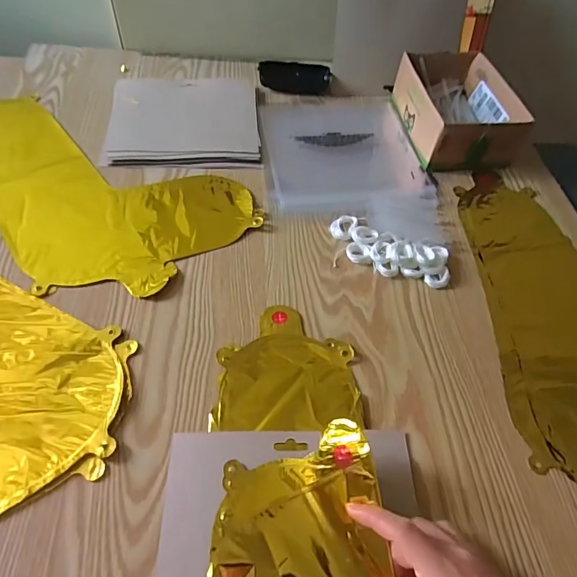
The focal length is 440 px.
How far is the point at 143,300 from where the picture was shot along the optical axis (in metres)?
0.44

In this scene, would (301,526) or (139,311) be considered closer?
(301,526)

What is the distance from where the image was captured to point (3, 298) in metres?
0.43

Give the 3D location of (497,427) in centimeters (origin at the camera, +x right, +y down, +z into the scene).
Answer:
(18.3, 12.2, 38.5)

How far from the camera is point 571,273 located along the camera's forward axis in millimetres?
495

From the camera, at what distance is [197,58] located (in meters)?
0.75

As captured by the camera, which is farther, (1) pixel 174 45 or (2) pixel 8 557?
(1) pixel 174 45

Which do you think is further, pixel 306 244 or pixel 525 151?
pixel 525 151

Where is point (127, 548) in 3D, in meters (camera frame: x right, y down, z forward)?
(-0.115, 0.185, 0.314)

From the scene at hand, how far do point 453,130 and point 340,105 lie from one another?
20.9 cm

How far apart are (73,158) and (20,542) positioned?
0.45 m

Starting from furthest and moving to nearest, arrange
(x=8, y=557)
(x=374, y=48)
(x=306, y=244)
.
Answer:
1. (x=374, y=48)
2. (x=306, y=244)
3. (x=8, y=557)

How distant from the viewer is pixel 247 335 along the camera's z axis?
425 millimetres

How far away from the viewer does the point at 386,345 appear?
42.7 centimetres

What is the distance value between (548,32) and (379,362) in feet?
2.54

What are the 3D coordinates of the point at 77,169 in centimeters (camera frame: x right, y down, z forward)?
(-26.8, -15.2, 55.9)

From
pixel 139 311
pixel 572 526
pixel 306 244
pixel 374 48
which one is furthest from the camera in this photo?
pixel 374 48

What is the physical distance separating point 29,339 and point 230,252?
21.1 cm

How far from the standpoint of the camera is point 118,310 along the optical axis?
433mm

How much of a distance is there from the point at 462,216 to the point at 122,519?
1.578ft

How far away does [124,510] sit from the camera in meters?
0.33

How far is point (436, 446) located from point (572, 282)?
0.874 feet

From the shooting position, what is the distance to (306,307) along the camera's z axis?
44.9 centimetres
